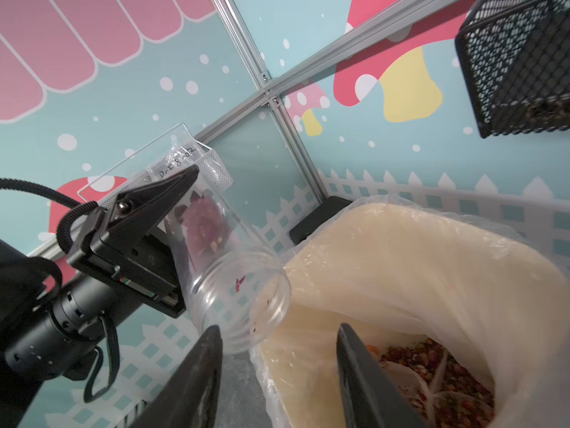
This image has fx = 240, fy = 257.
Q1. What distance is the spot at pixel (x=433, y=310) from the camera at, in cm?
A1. 30.1

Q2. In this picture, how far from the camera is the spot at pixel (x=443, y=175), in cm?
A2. 45.4

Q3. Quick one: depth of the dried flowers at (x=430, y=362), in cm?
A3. 35.2

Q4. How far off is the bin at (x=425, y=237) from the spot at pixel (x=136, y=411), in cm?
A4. 77.2

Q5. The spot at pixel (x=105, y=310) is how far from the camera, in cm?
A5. 19.6

